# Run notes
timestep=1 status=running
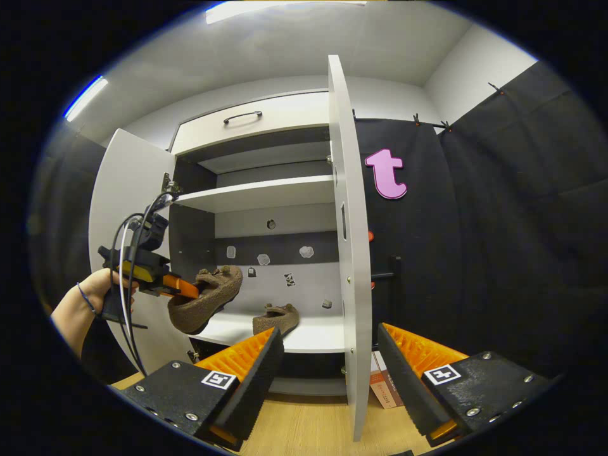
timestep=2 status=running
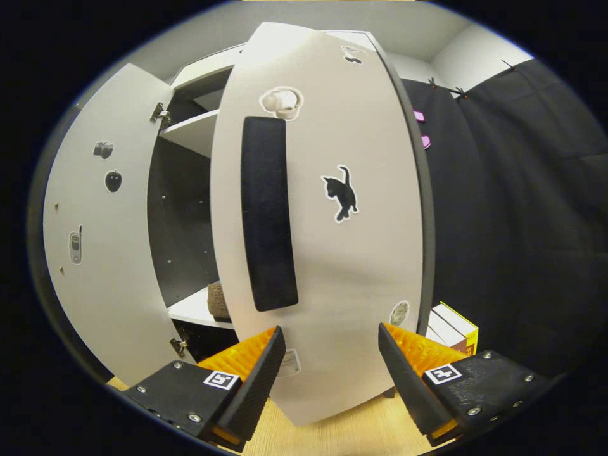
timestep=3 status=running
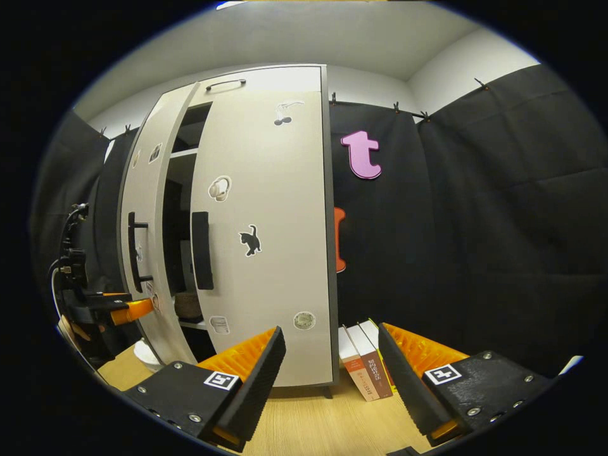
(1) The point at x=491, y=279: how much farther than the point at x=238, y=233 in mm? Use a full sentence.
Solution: Relative to the point at x=238, y=233, the point at x=491, y=279 is further back by 158 mm.
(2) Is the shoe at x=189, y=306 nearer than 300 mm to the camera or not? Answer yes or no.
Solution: no
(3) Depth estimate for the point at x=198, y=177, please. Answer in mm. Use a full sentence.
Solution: The point at x=198, y=177 has a depth from the camera of 382 mm.
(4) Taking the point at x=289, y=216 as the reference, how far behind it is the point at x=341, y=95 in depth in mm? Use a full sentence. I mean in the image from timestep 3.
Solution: The point at x=341, y=95 sits deeper in the scene than the point at x=289, y=216, by 779 mm.
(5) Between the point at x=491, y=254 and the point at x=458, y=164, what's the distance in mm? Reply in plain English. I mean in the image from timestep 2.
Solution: Straight-line distance, the point at x=491, y=254 to the point at x=458, y=164: 512 mm.
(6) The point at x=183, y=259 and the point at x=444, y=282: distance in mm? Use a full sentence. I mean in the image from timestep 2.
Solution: The point at x=183, y=259 and the point at x=444, y=282 are 949 mm apart.
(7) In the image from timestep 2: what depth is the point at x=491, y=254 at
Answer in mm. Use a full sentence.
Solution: The range from the camera to the point at x=491, y=254 is 626 mm.
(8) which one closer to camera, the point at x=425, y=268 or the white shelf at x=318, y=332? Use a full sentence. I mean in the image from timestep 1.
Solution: Looking at the point at x=425, y=268 and the white shelf at x=318, y=332, what sits nearer the lens is the white shelf at x=318, y=332.
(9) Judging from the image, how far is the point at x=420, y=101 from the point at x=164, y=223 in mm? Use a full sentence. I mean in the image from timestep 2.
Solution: The Euclidean distance from the point at x=420, y=101 to the point at x=164, y=223 measures 1208 mm.
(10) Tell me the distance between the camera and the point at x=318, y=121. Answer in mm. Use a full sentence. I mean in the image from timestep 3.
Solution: By my estimate, the point at x=318, y=121 is 410 mm from the camera.
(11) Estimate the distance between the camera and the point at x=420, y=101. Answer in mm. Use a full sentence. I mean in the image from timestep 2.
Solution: The point at x=420, y=101 appears at a camera distance of 708 mm.
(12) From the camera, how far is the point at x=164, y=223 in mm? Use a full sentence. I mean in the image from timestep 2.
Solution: From where the picture was taken, the point at x=164, y=223 is about 385 mm away.
